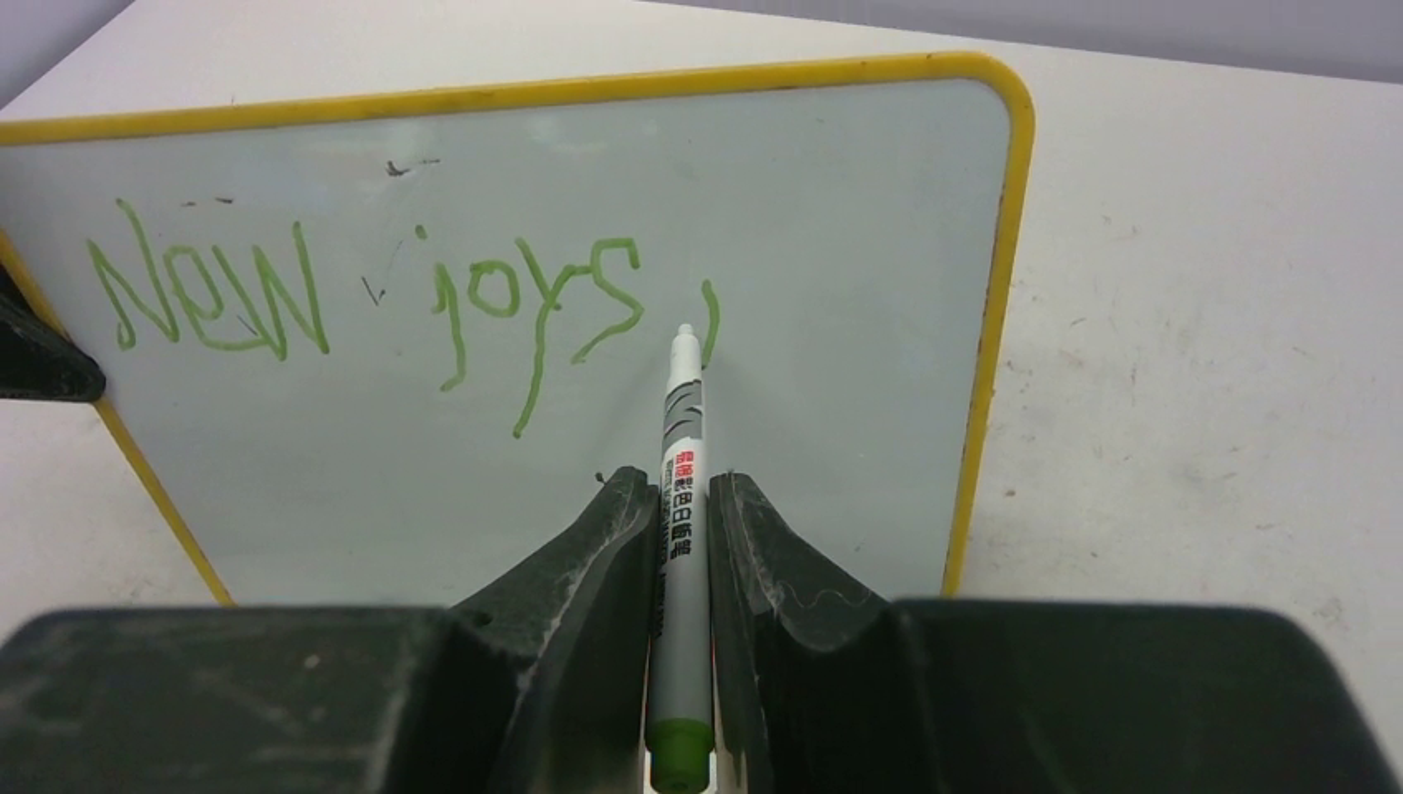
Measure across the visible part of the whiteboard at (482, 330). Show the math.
Real span: about 29.5 cm
Opposite edges: (73, 337), (999, 323)
Span in the image = sqrt((999 - 73)^2 + (337 - 323)^2) = 926 px
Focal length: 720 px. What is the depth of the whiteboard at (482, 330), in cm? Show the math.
Depth = focal length * real span / span in the image = 720 * 29.5 / 926 = 22.9 cm
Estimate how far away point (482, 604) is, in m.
0.077
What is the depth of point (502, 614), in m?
0.073
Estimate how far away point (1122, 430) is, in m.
0.344
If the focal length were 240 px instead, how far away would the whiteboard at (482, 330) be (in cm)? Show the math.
Depth = focal length * real span / span in the image = 240 * 29.5 / 926 = 7.6 cm
